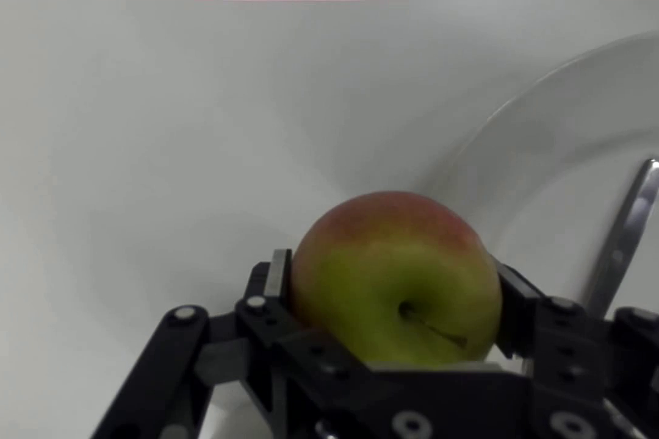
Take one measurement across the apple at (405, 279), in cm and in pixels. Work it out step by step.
Physical span ≈ 6.2 cm
Edge pixels: (291, 274), (499, 284)
Apparent span = sqrt((499 - 291)^2 + (284 - 274)^2) = 208 px
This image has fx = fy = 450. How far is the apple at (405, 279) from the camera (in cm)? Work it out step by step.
Distance from the camera = focal length * physical span / apparent span = 450 * 6.2 / 208 = 13.4 cm
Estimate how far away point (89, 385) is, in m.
0.240
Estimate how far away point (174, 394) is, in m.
0.090
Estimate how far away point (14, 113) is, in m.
0.223
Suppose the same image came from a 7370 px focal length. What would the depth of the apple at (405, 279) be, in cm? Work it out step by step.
Distance from the camera = focal length * physical span / apparent span = 7370 * 6.2 / 208 = 219.7 cm
